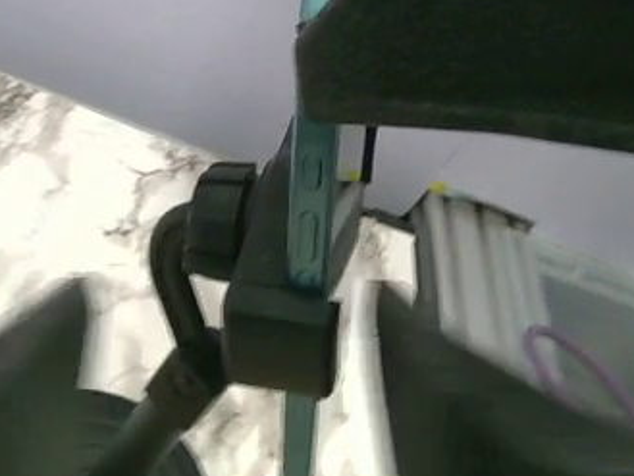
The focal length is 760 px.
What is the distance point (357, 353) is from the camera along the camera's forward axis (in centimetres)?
44.5

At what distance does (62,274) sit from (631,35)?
0.340m

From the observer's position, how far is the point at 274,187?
0.161 metres

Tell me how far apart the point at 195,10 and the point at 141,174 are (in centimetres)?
10.8

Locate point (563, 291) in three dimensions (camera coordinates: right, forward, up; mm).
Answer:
(181, 574, -39)

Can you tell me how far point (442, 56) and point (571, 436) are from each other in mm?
47

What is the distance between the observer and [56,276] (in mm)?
377

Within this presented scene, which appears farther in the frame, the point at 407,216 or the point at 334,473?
the point at 407,216

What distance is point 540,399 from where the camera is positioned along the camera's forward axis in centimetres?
9.1

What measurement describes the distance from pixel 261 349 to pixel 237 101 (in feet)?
1.251

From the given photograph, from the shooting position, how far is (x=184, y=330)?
0.670ft

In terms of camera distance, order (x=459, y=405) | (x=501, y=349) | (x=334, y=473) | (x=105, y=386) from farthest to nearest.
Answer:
(x=501, y=349), (x=334, y=473), (x=105, y=386), (x=459, y=405)

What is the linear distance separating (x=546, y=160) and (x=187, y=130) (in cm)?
25.6

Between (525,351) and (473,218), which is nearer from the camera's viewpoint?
(525,351)

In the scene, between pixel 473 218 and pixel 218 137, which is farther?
pixel 473 218

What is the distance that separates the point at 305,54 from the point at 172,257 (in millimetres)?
100

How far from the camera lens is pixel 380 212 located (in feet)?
1.890

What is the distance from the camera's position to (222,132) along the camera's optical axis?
527 mm

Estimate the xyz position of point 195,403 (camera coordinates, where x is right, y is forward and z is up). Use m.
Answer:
(-0.035, 0.217, -0.047)

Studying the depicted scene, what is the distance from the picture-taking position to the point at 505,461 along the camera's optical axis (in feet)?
0.220

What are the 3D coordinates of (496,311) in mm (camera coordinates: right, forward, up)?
(120, 523, -49)

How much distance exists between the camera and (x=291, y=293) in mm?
145

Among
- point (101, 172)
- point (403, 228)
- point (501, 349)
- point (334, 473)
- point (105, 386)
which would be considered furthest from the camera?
point (403, 228)
